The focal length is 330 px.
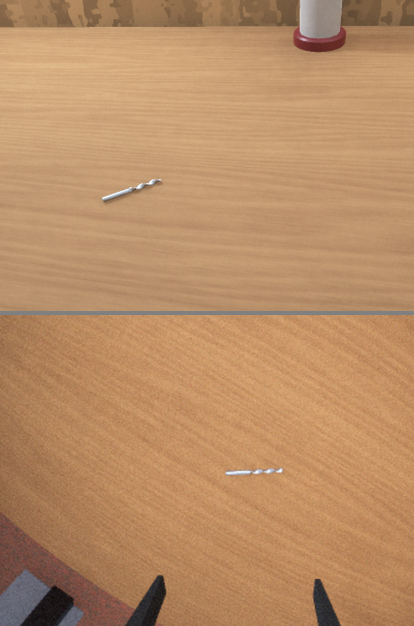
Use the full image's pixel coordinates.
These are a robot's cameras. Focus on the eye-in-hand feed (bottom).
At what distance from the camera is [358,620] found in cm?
44.9

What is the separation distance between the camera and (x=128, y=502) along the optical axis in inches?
19.31

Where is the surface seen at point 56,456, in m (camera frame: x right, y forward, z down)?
(-0.248, 0.506, -0.023)

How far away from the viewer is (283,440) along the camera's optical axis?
14.31 inches

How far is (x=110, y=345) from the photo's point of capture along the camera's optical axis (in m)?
0.385

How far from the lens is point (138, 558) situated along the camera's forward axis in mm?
544

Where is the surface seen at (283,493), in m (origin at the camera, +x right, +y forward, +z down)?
(0.092, 0.393, 0.027)

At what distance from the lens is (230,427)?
37.9 cm

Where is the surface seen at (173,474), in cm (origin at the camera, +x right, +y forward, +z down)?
(-4.5, 43.7, 0.5)

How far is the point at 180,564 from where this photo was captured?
0.514 m

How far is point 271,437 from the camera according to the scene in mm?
366

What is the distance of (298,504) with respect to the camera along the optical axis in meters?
0.394
